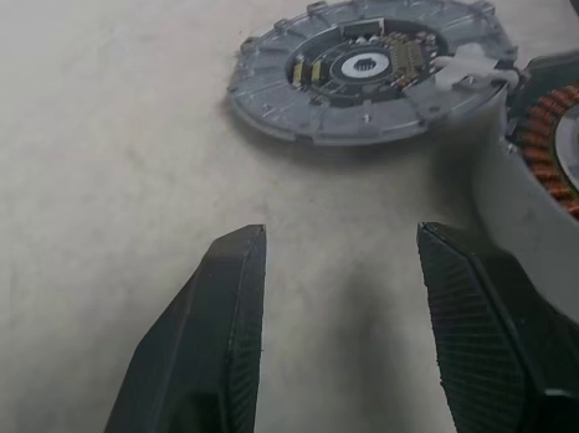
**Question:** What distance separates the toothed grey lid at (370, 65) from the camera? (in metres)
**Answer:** 0.145 m

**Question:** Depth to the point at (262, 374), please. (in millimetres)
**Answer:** 98 mm

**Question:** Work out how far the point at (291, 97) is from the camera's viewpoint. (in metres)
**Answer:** 0.135 m

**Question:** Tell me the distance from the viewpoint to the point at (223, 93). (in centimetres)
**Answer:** 15.9 cm

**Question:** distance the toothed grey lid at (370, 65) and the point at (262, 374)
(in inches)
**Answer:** 3.8 in

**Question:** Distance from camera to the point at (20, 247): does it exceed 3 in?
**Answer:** Yes

